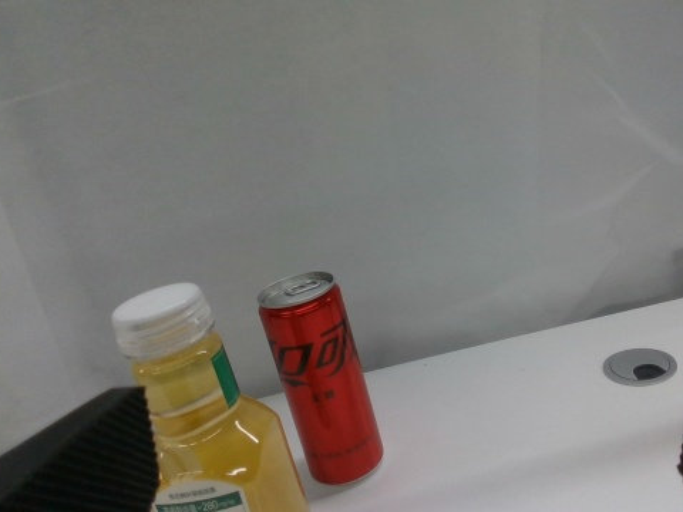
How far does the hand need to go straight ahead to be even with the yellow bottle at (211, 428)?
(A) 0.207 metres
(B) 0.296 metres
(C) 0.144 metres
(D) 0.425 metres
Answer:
C
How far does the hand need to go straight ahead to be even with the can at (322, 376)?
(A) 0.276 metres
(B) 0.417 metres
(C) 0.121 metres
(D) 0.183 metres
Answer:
A
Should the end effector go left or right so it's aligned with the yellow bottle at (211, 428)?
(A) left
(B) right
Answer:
A
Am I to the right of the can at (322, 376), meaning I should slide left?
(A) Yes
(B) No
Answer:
A
